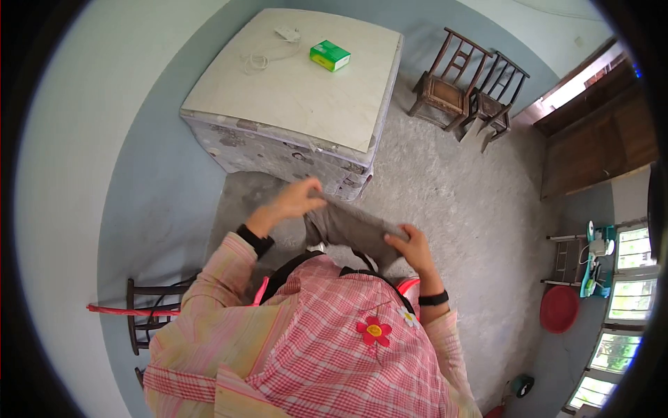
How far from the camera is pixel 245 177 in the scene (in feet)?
4.196

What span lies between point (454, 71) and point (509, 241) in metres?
1.477

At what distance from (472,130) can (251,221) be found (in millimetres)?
1717

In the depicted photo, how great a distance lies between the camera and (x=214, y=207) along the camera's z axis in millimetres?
1174

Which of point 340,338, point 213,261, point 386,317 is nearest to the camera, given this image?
point 340,338

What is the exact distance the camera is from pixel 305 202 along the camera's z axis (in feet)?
1.507

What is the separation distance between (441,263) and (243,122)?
1.479 meters

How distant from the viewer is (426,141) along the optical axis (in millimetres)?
1476

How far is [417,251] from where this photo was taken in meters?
0.431

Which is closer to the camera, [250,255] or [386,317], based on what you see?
[386,317]

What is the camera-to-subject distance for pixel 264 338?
0.566ft

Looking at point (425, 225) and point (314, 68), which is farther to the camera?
point (425, 225)

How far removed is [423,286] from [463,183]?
4.534ft

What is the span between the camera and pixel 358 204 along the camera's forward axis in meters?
1.392

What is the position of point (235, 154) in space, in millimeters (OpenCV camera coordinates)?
(-544, -297, 1013)

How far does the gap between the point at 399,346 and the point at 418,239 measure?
0.273m

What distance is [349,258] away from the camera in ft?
4.342

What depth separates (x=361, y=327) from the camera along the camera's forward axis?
0.711 feet

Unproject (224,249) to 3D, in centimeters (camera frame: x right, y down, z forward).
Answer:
(-20.8, 7.1, 34.8)

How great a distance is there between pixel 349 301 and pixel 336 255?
1.070 m

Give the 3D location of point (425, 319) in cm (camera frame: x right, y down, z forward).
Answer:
(17.7, 22.3, 37.2)

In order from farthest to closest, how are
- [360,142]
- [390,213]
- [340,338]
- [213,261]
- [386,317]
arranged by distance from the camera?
[390,213]
[360,142]
[213,261]
[386,317]
[340,338]
